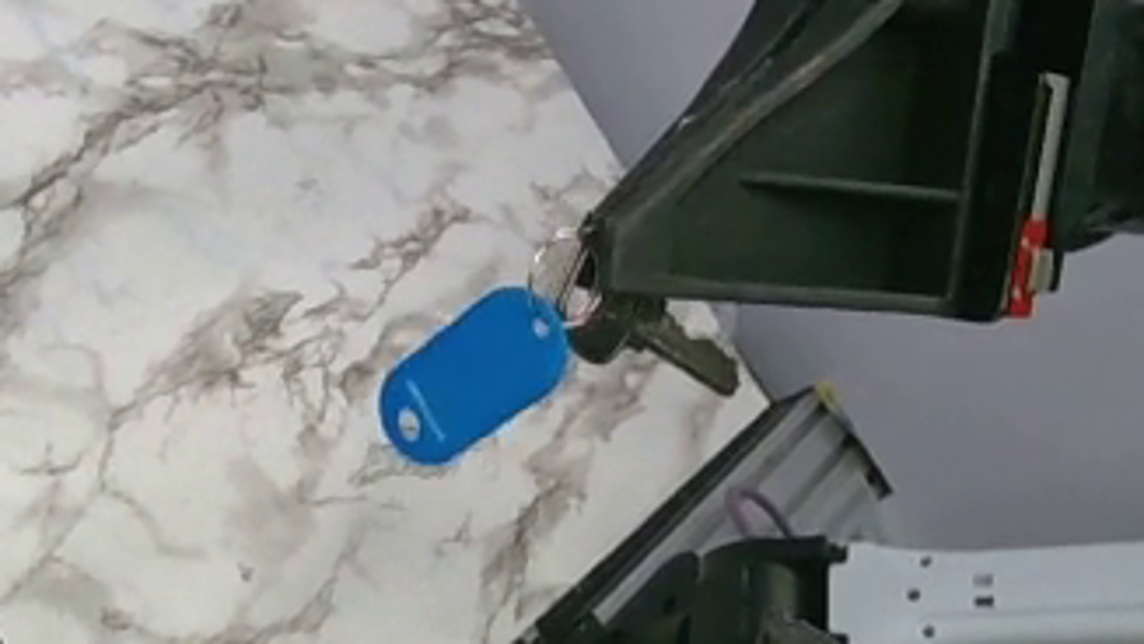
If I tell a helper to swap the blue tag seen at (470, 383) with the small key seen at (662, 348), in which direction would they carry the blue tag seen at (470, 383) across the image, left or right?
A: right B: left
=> A
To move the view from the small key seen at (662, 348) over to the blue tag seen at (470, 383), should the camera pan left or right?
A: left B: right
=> A
